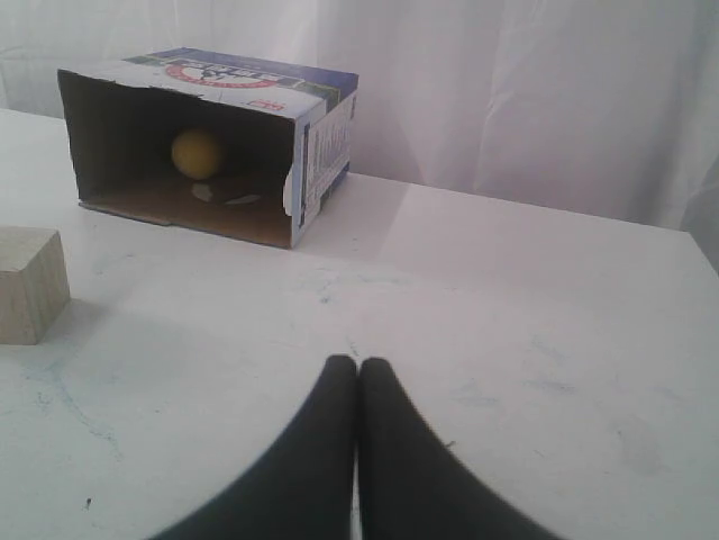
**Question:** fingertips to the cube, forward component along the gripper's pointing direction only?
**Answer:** 9.7 inches

